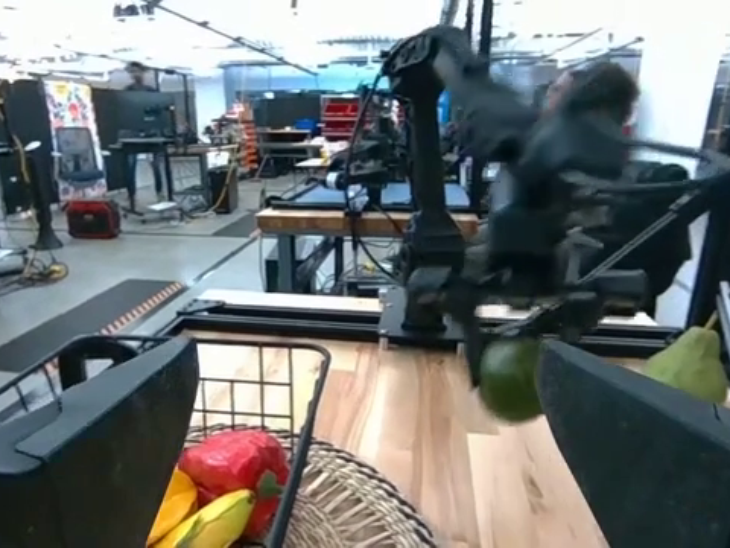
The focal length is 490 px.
What's the depth to the surface at column 428, row 191? (in cm)

Looks like 65.6 centimeters.

Give me the depth of the surface at column 286, row 218. (in cm)

169.5 centimeters from the camera.

Tell me the distance from the camera to the surface at column 707, row 254. (in cm)

That's 62.4 centimeters.

The surface at column 125, row 431 and the surface at column 154, row 181: how much farther off is the second one? (in cm)

It's 522.6 centimeters farther away.

Kindly provide the distance between the surface at column 707, row 254 and the surface at column 286, row 218. (in cm)

Just about 128.5 centimeters.

200 centimeters — is the surface at column 35, row 317 closer than that to the camera?

No.

